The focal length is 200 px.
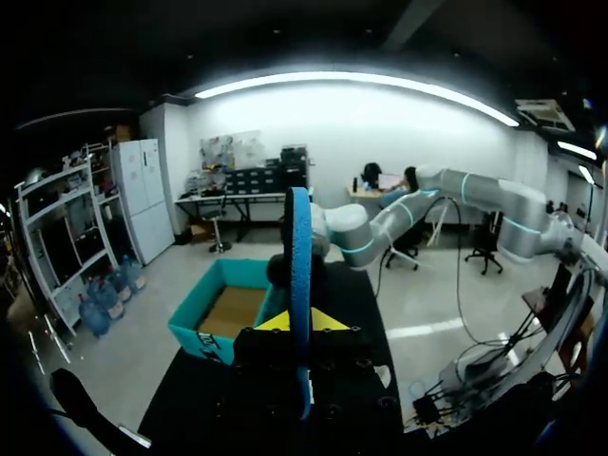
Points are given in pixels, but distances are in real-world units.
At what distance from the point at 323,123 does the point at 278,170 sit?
104.5 centimetres

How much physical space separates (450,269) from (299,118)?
3.081 m

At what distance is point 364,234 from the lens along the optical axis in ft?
1.593

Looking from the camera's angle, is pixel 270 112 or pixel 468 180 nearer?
pixel 468 180

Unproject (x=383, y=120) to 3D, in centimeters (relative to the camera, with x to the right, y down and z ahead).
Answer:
(123.6, -177.6, 261.6)

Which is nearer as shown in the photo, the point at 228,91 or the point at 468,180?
the point at 468,180

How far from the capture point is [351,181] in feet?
10.061

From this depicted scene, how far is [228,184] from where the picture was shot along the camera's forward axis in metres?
2.846

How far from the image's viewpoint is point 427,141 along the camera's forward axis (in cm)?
262.0

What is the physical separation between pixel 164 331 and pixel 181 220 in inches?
90.80

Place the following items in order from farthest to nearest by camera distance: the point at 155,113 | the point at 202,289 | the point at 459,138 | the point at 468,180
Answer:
1. the point at 459,138
2. the point at 155,113
3. the point at 202,289
4. the point at 468,180

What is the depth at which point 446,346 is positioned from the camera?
1.133 metres

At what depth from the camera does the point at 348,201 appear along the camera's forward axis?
320.1 cm

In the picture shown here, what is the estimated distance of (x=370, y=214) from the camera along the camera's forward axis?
3191 mm

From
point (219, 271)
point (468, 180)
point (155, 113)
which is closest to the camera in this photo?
point (468, 180)

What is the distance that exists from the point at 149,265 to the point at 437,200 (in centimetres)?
336.8

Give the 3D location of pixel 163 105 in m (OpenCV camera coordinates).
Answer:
(-2.323, -2.103, 2.188)

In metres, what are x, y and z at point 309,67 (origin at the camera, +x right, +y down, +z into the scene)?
(0.063, -2.256, 2.050)

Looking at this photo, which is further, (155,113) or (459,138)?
(459,138)

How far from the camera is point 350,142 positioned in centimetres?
282.2

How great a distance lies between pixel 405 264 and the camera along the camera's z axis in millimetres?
2304

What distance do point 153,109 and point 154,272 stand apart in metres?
2.718

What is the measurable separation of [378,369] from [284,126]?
10.478 ft
